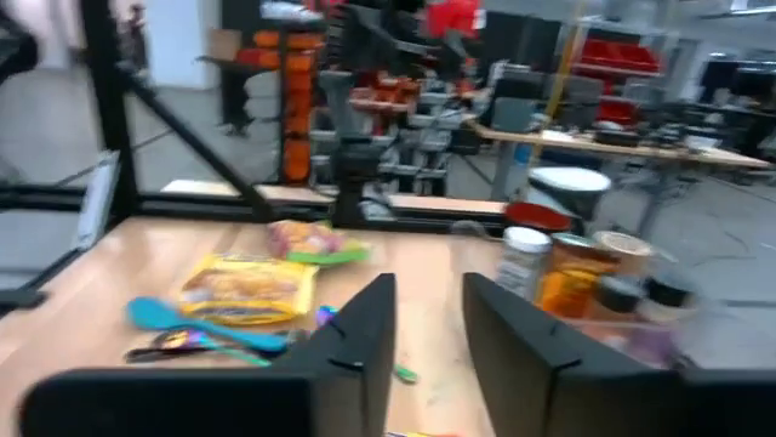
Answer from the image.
(1) If the yellow snack packet at x=244, y=290 were knocked straight sideways toward the farther of the photo's left and right edges, which edge would it head for, right or left?
Solution: right
(2) Say the yellow snack packet at x=244, y=290 is blown rightward. Does it drift toward the middle or the edge of the image?
Solution: the middle
